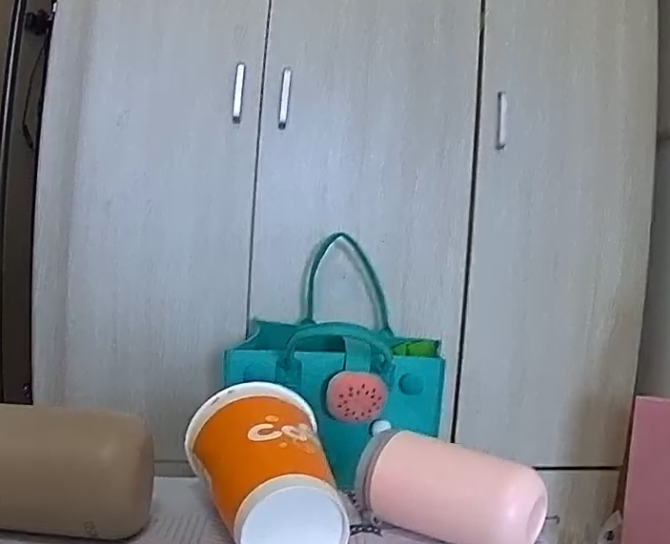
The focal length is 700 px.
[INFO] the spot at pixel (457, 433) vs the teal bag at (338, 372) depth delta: 10 inches
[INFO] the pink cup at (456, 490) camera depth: 16 inches
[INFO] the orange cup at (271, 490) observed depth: 14 inches
